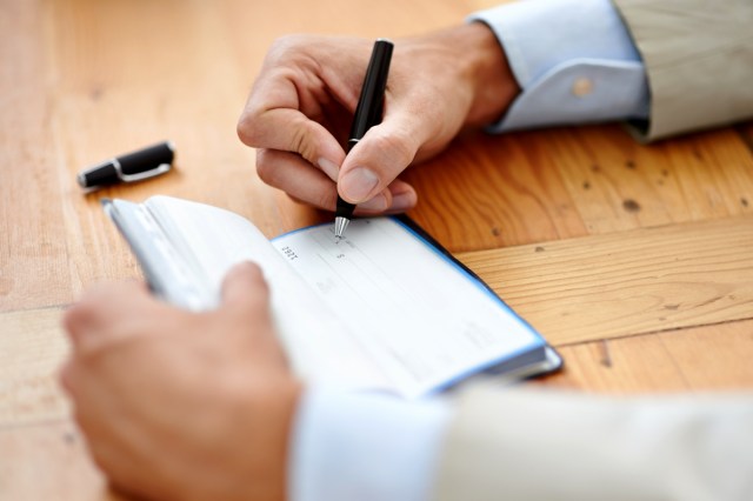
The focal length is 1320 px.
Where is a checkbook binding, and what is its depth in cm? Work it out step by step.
Pixel: (342, 295)
Edges: (106, 211), (561, 362)
Size in pixels = √((561 − 106)² + (362 − 211)²) = 479 px
Physical size ≈ 21.3 cm
Depth = focal length × physical size ÷ size in pixels = 1320 × 21.3 ÷ 479 = 58.7 cm
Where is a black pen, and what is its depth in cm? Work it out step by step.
Pixel: (365, 117)
Edges: (337, 234), (384, 39)
Size in pixels = √((384 − 337)² + (234 − 39)²) = 201 px
Physical size ≈ 10.1 cm
Depth = focal length × physical size ÷ size in pixels = 1320 × 10.1 ÷ 201 = 66.3 cm
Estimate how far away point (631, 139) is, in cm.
74.7
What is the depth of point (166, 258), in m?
0.569
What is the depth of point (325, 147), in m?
0.651
